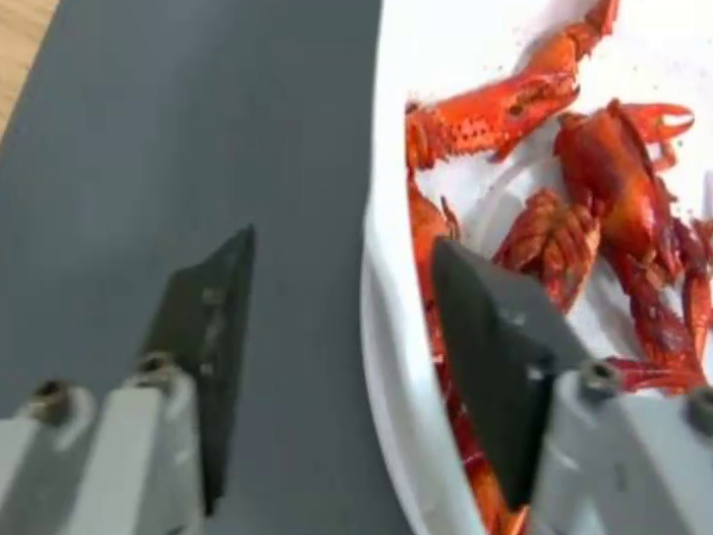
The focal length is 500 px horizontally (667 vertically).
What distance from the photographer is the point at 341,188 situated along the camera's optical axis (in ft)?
0.620

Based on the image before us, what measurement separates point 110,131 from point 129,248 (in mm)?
35

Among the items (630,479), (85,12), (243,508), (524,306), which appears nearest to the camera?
(630,479)

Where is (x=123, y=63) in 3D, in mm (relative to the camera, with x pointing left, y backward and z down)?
(88, -178, -58)

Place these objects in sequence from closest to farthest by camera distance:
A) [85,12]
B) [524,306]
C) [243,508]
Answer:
[524,306] < [243,508] < [85,12]

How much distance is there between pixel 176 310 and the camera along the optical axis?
0.301 feet

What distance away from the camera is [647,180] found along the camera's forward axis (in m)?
0.182

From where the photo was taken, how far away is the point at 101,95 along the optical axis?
17.3cm

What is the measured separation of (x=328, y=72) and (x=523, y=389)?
0.467ft

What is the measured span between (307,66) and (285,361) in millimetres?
92

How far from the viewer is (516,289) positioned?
104 mm

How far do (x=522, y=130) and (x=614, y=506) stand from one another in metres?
0.146

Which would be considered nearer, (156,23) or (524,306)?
(524,306)

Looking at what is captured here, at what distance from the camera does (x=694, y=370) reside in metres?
0.183

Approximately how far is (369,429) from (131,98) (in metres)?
0.125

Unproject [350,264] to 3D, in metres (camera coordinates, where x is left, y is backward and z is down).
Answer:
(0.003, -0.182, -0.001)

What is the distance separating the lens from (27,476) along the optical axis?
63 millimetres

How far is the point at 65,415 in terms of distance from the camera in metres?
0.075

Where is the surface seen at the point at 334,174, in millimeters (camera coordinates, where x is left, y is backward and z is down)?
(9, -190, -27)

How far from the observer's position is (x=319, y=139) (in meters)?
0.192

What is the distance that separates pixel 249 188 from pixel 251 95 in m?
0.031

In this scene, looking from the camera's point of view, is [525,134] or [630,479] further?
[525,134]
